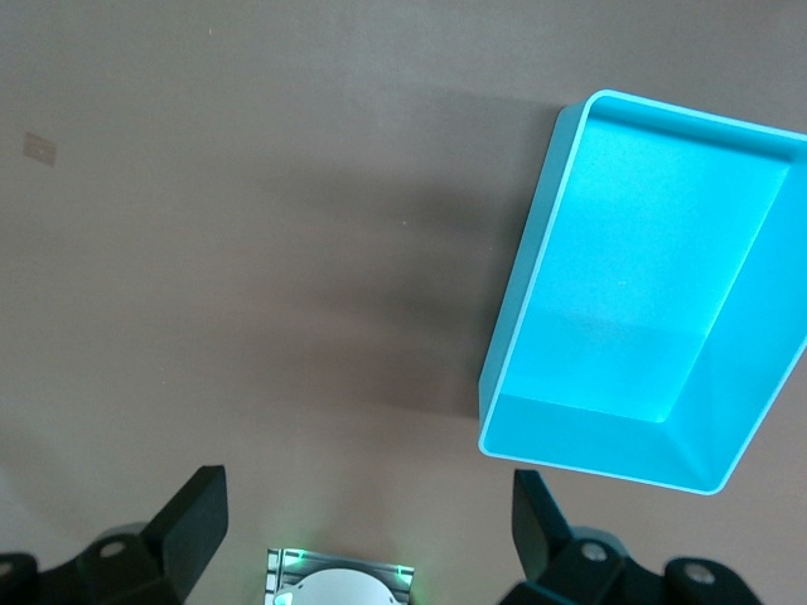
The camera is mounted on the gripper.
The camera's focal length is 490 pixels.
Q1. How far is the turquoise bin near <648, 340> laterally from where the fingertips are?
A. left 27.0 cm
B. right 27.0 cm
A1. B. right 27.0 cm

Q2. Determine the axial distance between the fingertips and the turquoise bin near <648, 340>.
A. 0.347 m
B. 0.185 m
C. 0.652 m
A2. A. 0.347 m

